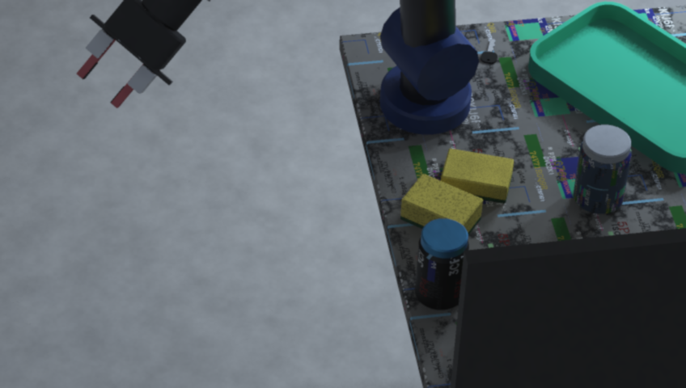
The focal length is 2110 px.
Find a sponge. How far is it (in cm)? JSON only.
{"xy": [479, 174], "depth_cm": 287.7}
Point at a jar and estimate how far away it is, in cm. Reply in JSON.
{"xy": [440, 263], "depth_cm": 267.2}
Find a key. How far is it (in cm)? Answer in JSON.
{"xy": [489, 54], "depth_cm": 309.6}
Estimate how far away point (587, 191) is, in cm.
284.5
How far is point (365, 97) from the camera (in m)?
3.027
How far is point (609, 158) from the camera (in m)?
2.795
